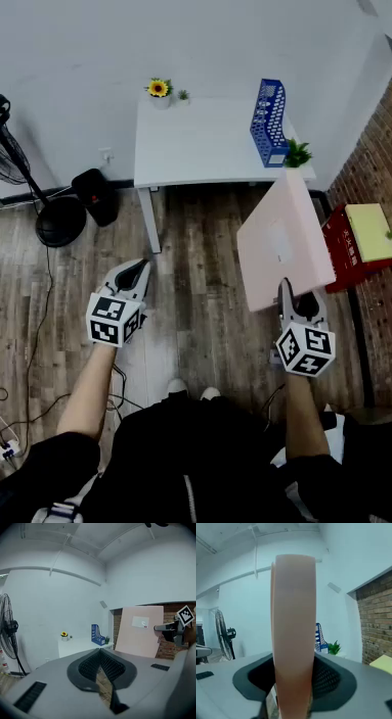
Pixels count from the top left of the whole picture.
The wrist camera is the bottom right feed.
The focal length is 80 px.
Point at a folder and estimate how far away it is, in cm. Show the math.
Position in the image: (294, 638)
Endpoints: (272, 644), (314, 644)
Apparent size = 314 - 272 = 42 px
Physical size ≈ 4.0 cm
Depth = focal length * physical size / apparent size = 80 * 4.0 / 42 = 7.6 cm
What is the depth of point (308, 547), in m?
1.263
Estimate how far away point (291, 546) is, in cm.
128.9
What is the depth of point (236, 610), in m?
1.313
